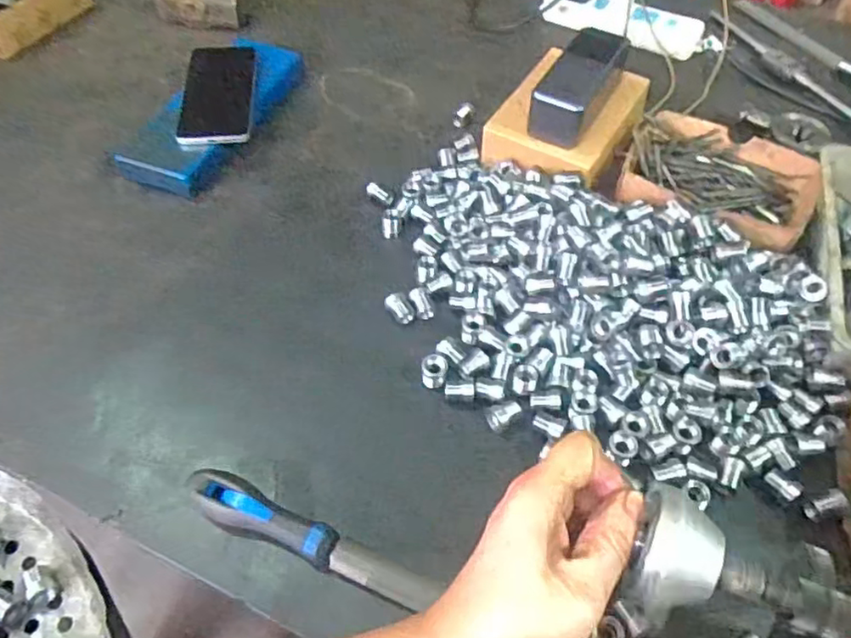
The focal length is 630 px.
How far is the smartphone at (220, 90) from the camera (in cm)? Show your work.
Opposite edges: (215, 47), (215, 144)
Physical size parallel to the image plane ≈ 10.9 cm
Apparent size = 144 − 47 = 97 px
Depth = focal length × physical size ÷ apparent size = 630 × 10.9 ÷ 97 = 70.8 cm
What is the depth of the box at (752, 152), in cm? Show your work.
Opposite edges: (629, 149), (815, 210)
Physical size parallel to the image plane ≈ 19.3 cm
Apparent size = √((815 − 629)² + (210 − 149)²) = 196 px
Depth = focal length × physical size ÷ apparent size = 630 × 19.3 ÷ 196 = 62.0 cm
